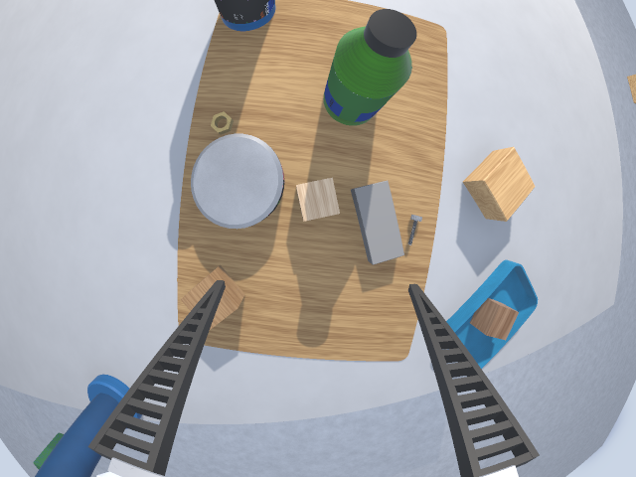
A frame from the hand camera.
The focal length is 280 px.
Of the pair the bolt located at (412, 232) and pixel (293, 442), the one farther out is pixel (293, 442).
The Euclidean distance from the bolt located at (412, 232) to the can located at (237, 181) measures 7.1 in.
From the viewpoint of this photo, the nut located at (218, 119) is 9.9 in away.
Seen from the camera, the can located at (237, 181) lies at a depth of 9.1 in.
